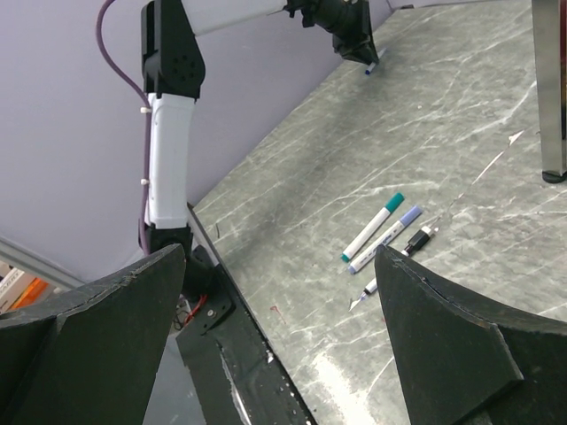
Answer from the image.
**If the gripper shifted slightly right, as seen from its camera, would its distance to the white pen at column 388, row 208 become larger or smaller?**
Smaller

**In a selfie-style mirrored version of this photo, is the white pen at column 388, row 208 on the right side?**
No

**If the blue pen cap at column 414, row 212 swapped spots with whatever lies at the centre of the frame, would the centre item head right or left?**
Right

**After mirroring the image top-to-bottom, on which side of the gripper, right or left, would the blue pen cap at column 414, row 212 sit?**
Right

